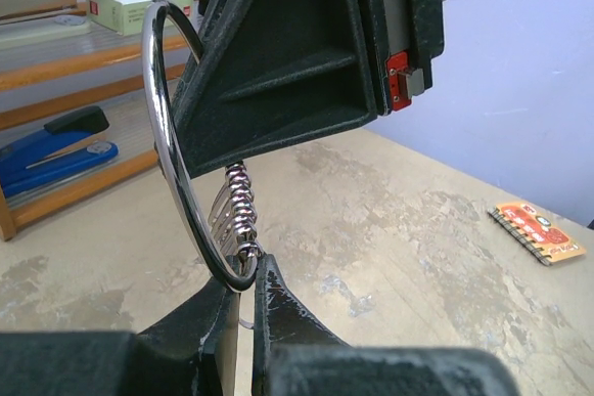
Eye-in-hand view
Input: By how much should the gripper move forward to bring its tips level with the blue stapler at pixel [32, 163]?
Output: 9.2 inches
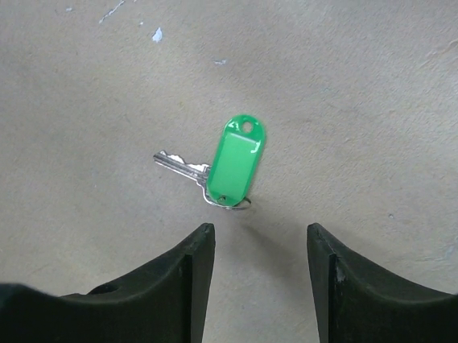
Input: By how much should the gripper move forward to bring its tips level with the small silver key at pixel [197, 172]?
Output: 1.4 inches
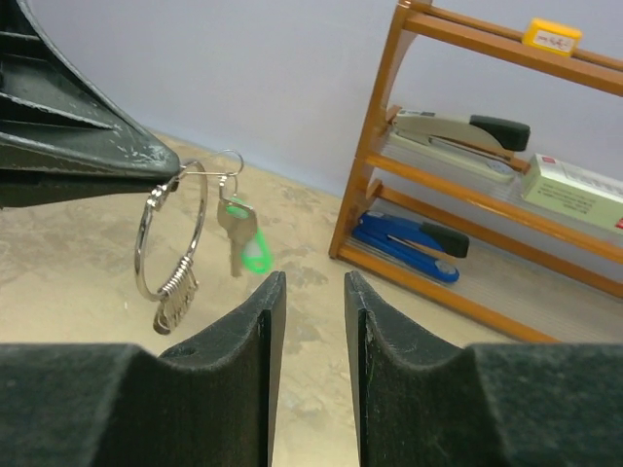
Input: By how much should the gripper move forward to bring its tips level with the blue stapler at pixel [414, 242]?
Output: 9.2 inches
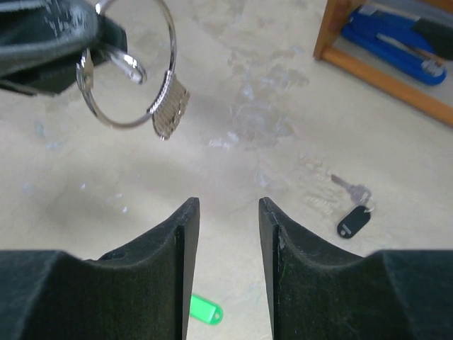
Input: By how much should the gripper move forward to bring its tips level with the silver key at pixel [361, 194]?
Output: 4.5 inches
